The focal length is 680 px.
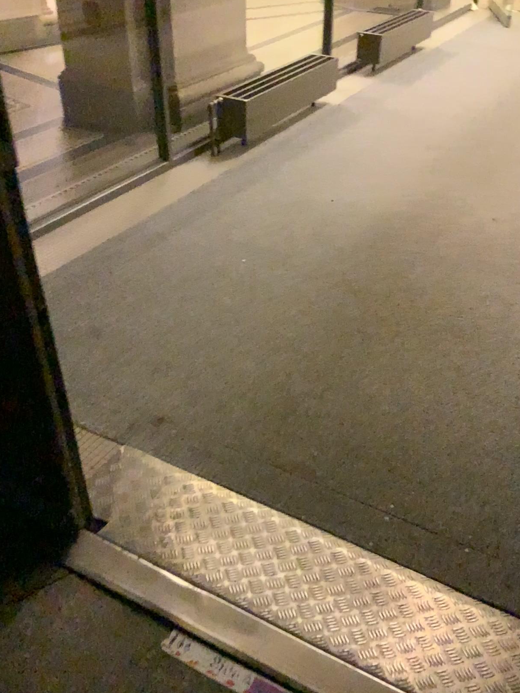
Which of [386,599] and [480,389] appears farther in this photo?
[480,389]

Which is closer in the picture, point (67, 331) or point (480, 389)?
point (480, 389)

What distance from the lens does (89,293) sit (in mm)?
2641

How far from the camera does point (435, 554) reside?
163cm

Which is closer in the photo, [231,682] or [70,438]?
[231,682]

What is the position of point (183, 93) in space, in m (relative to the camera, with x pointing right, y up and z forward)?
(-0.48, 1.59, 4.31)

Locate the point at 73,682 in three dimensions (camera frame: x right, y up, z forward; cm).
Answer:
(-36, -65, 132)

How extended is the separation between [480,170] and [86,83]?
2435 millimetres

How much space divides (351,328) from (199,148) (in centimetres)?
195

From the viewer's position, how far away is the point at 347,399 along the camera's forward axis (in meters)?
2.11

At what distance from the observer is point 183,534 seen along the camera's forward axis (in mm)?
1642

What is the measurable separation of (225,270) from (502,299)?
1.09m

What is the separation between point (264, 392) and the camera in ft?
7.01

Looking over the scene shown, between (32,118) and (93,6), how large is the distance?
0.84 m

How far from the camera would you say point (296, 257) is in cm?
286

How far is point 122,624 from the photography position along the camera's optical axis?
4.65 ft

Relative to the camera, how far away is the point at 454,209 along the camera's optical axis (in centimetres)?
325

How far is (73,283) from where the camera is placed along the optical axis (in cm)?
270

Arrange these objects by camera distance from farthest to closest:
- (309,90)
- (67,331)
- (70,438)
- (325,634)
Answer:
(309,90), (67,331), (70,438), (325,634)

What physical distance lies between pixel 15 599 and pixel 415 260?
2007 mm

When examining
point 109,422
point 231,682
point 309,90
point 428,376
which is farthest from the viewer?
point 309,90

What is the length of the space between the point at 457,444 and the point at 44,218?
84.2 inches

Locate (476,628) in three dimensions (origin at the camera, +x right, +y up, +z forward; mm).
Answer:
(459, -597, 1443)
